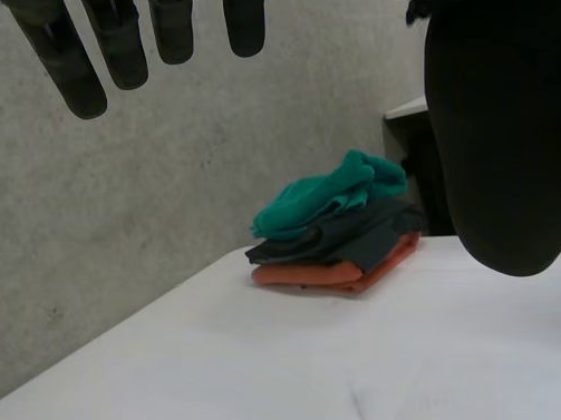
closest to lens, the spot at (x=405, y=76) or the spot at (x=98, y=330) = The spot at (x=98, y=330).
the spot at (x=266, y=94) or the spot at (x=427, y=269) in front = The spot at (x=427, y=269).
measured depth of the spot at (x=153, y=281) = 841 millimeters.
